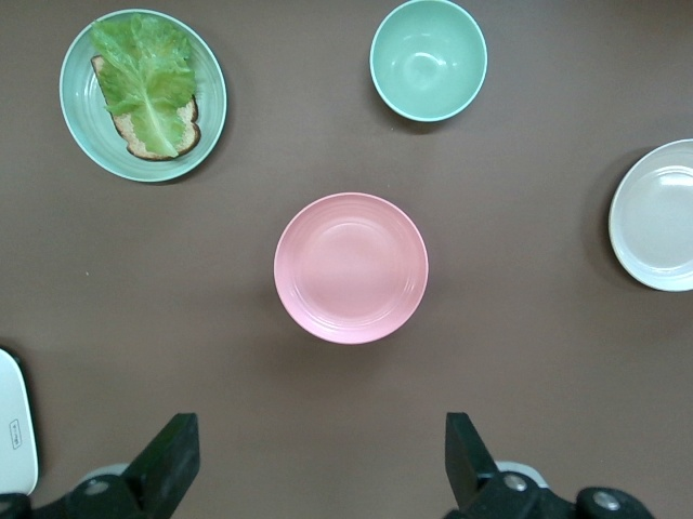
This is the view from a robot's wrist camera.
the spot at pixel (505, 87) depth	21 inches.
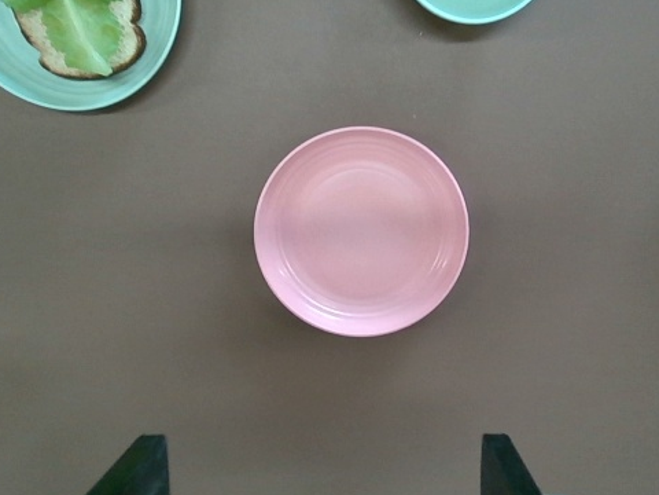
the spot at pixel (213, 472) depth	23 inches.
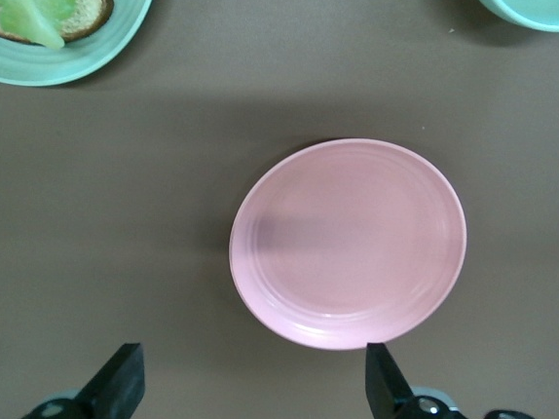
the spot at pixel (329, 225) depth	13 inches.
